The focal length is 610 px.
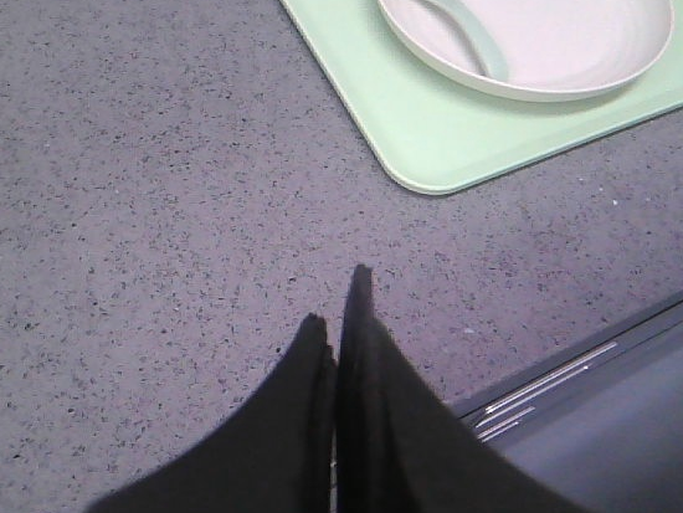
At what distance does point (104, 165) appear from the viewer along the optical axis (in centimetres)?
37.2

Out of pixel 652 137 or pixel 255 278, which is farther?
pixel 652 137

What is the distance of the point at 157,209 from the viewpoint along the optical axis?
360mm

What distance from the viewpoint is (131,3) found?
0.443 metres

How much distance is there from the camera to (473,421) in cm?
31.7

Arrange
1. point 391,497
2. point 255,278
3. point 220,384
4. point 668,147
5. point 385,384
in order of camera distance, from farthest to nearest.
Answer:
point 668,147 → point 255,278 → point 220,384 → point 385,384 → point 391,497

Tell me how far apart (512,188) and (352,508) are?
328 mm

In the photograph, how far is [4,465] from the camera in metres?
0.289

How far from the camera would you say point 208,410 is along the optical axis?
30.7cm

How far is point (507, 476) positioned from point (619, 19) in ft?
1.609

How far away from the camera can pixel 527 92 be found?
39.4 centimetres

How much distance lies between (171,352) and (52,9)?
0.918 feet

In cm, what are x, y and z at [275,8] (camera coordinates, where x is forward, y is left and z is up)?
(45.2, 5.0, 18.7)

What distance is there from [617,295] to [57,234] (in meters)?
0.323

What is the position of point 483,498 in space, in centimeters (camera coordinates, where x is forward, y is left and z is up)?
(6.5, -1.5, -2.5)

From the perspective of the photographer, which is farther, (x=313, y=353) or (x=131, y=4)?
(x=131, y=4)

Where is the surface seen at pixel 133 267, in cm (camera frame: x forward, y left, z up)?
(34.1, 11.5, -0.6)

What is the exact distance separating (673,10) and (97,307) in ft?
1.441

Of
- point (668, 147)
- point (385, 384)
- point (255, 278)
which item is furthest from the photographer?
point (668, 147)

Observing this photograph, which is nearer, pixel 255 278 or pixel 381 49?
pixel 255 278

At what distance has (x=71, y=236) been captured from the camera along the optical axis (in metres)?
0.347

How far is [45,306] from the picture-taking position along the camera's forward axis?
0.326 metres

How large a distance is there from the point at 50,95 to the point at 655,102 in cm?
41.4
